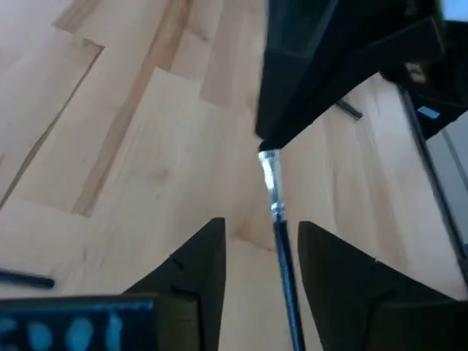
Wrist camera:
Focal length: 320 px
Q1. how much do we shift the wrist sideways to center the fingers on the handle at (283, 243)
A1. 0.8 centimeters right

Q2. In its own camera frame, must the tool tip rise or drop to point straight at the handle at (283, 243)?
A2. down

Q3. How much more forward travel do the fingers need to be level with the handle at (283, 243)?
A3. ~1.5 centimeters

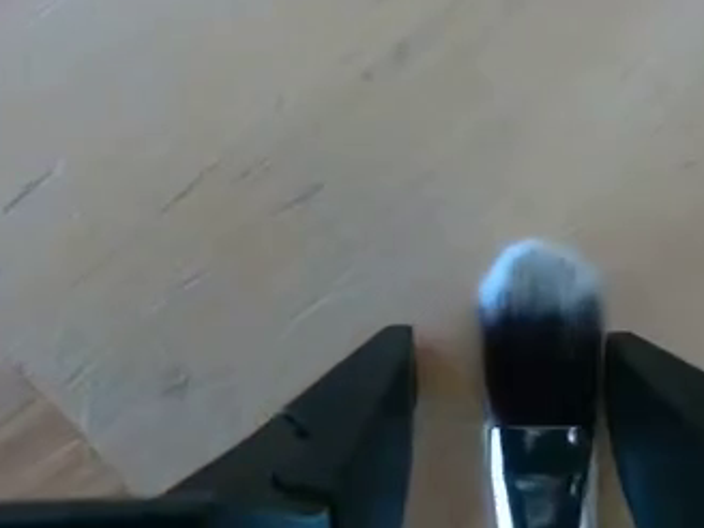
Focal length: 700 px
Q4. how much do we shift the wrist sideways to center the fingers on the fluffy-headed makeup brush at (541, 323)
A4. 0.3 centimeters right

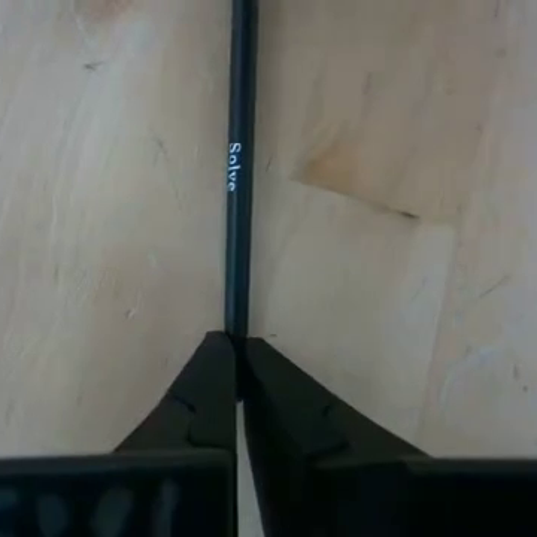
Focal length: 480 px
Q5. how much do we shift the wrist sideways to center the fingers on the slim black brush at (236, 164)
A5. 0.4 centimeters left

